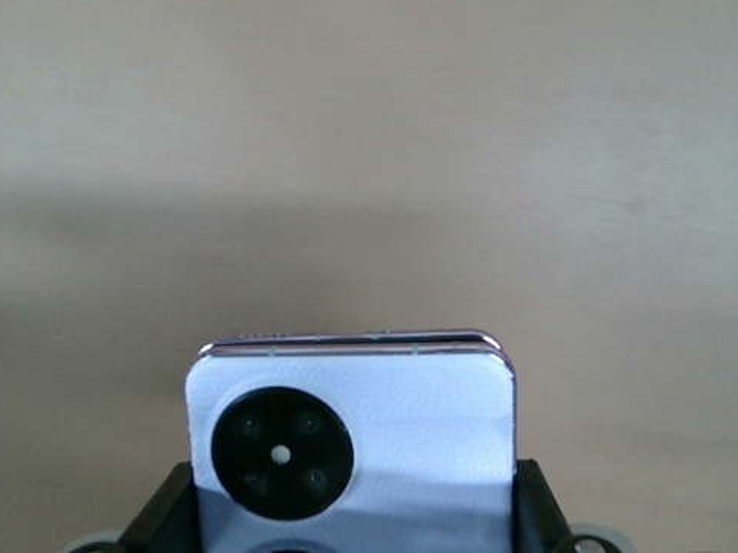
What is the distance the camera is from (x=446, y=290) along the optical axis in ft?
1.24

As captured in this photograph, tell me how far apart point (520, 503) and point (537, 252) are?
25.4 cm

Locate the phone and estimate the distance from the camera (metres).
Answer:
(354, 482), 0.131 metres

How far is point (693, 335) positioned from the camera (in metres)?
0.36

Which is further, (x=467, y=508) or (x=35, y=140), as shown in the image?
(x=35, y=140)

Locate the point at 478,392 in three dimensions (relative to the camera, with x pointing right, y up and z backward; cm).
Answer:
(2.3, -2.5, -12.5)

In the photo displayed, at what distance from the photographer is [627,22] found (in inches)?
13.45

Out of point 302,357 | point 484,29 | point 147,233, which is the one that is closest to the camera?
point 302,357

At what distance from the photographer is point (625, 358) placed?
0.37 meters

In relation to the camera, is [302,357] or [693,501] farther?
[693,501]

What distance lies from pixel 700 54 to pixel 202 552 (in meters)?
0.37

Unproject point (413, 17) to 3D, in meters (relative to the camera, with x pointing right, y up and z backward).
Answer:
(0.028, 0.160, -0.360)

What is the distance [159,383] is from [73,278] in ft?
0.31

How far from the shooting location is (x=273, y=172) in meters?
0.39

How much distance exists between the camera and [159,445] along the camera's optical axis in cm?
41.9

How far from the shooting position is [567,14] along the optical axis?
1.136 ft

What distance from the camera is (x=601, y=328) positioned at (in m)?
0.37
